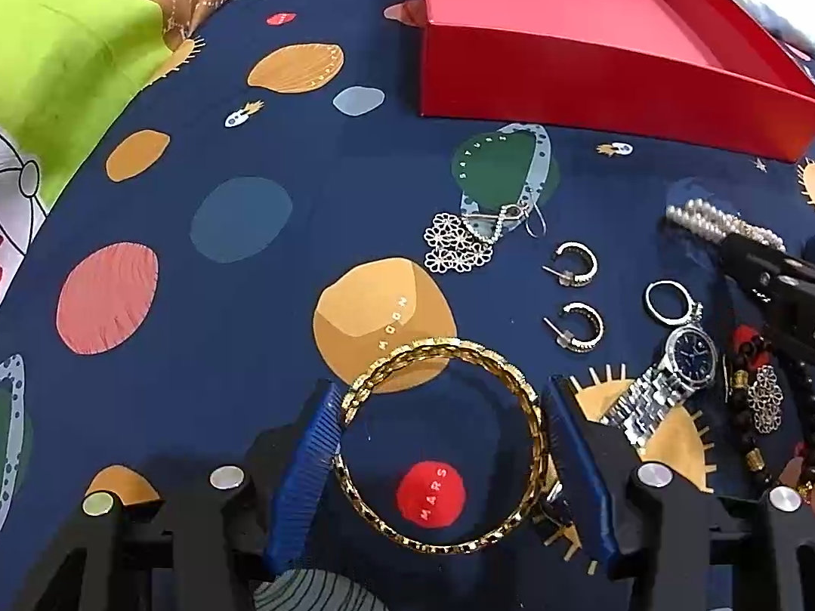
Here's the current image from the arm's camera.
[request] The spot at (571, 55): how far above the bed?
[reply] about 4.3 centimetres
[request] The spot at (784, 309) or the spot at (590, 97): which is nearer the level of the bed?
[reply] the spot at (590, 97)
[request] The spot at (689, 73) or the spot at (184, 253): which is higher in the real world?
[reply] the spot at (689, 73)
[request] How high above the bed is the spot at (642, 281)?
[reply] about 0.0 centimetres
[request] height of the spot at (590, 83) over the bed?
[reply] about 2.9 centimetres
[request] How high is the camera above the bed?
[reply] about 13.3 centimetres
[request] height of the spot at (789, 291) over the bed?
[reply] about 5.1 centimetres
